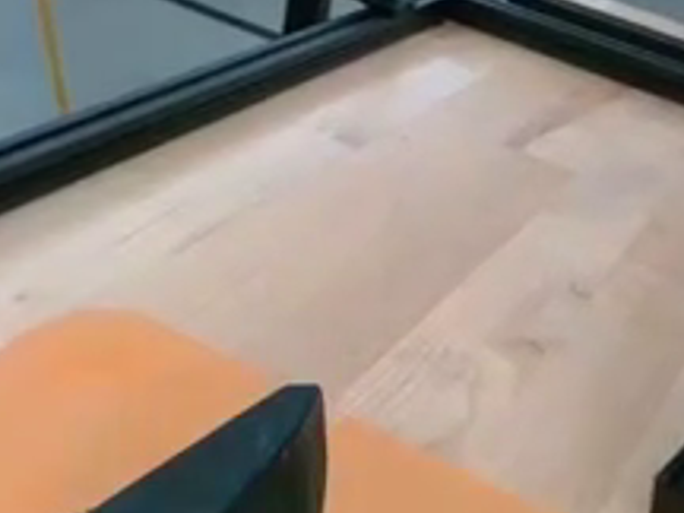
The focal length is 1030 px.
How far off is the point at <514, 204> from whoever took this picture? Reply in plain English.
Relative to the camera, the point at <514, 204> sits at a depth of 48.7 cm.

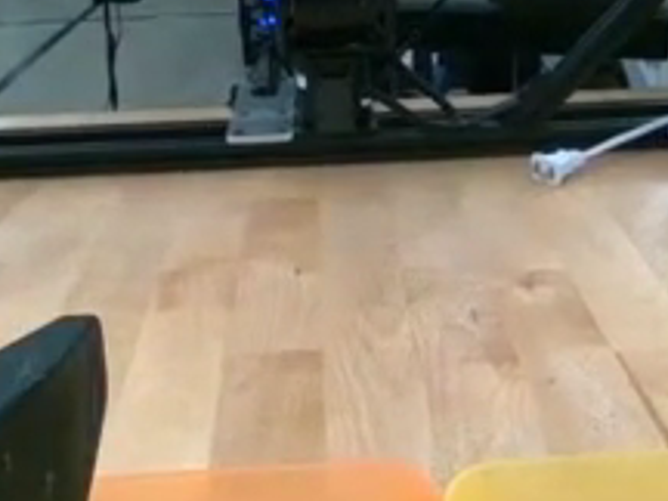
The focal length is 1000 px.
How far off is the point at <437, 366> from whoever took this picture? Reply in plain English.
Relative to the camera, the point at <437, 366> sits at a depth of 47.9 cm.

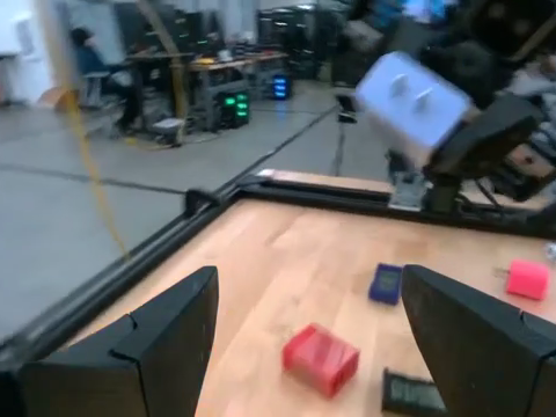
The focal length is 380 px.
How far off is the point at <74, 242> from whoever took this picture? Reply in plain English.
Relative to the camera, the point at <74, 242> sits at a depth of 234.5 cm.

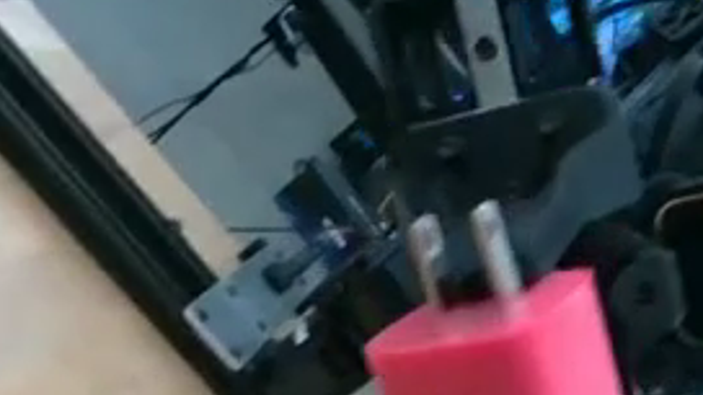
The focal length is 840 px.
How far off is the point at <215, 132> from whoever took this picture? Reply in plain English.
Relative to the camera, the point at <215, 132> sits at a depth of 317.7 cm.

